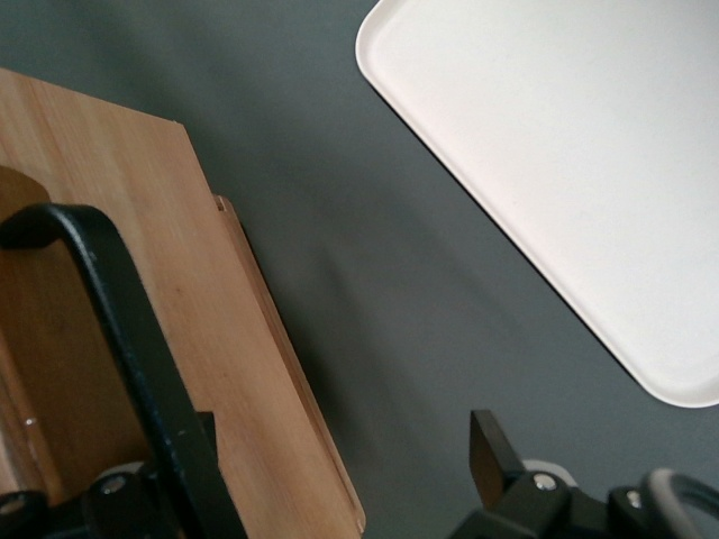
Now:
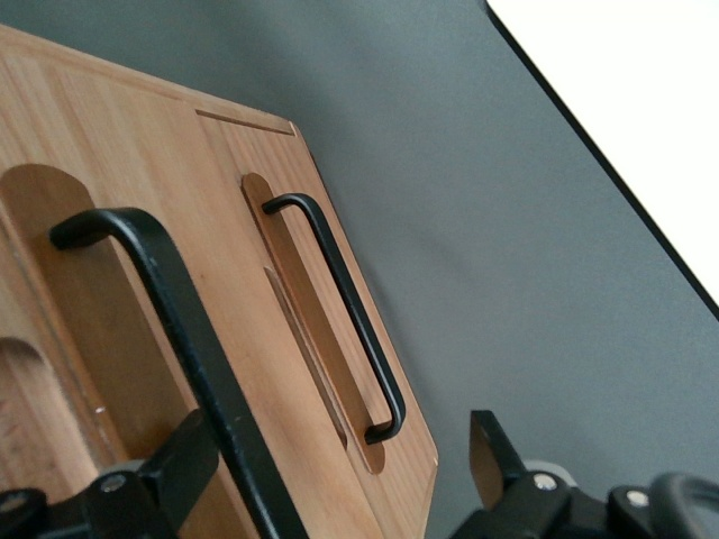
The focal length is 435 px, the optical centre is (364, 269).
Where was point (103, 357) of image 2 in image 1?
moved
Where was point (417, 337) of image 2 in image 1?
[338, 390]
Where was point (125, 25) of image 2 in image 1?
hidden
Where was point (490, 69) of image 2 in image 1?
[377, 134]
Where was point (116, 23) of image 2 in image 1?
hidden
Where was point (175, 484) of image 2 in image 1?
on the gripper
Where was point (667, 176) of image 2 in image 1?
[547, 223]
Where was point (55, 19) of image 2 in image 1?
hidden
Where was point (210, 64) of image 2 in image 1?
hidden
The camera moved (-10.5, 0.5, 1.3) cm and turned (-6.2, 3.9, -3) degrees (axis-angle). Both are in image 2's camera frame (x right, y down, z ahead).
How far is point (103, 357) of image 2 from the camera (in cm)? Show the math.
Same point in image 1: it moved, so can't triangulate
Estimated depth: about 13.4 cm
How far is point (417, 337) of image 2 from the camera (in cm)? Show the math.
Same point in image 1: (338, 390)
Lens distortion: small
Without the rotation = (338, 390) rotated by (6.2, -3.9, 3) degrees = (304, 339)
Shift in x = 304 - 417 = -113 px
Pixels from centre = 304 - 364 = -60 px
Depth = (focal length * move right - pixels from centre * move ahead) / shift = (435 * (-10.5) - (-60) * 1.3) / (-113) = (-4567.5 - (-78)) / (-113) = -4489.5 / (-113) = 39.7 cm
